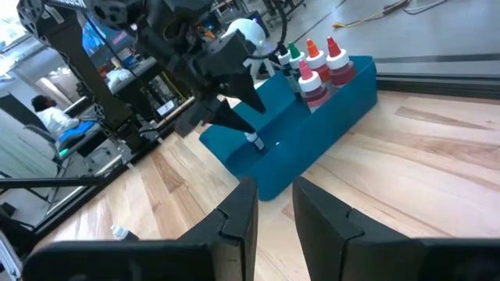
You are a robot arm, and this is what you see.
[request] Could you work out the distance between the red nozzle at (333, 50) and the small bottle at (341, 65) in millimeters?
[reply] 23 mm
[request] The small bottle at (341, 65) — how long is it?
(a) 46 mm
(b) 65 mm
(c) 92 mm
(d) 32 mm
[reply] b
